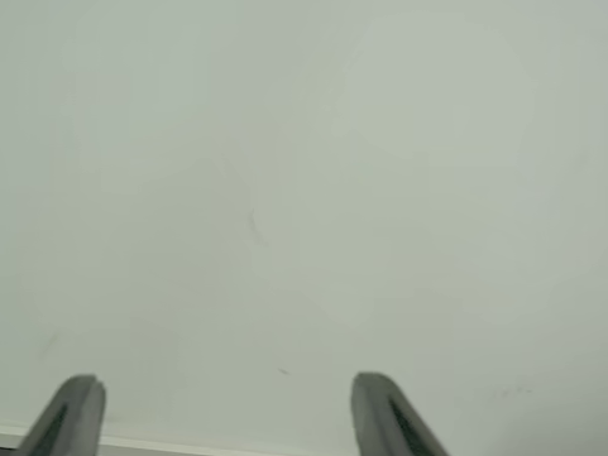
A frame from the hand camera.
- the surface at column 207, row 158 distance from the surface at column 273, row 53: 4 inches
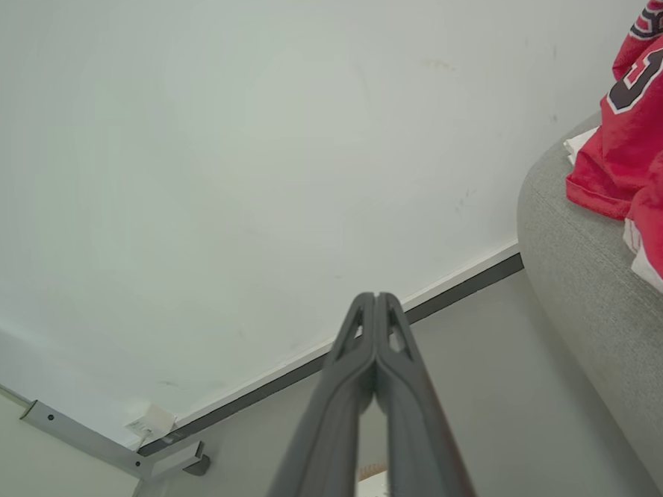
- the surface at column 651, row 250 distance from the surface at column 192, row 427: 45 inches
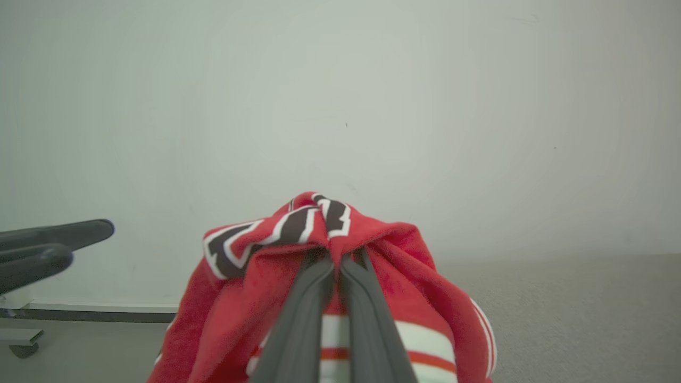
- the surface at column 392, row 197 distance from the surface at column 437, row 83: 12 inches
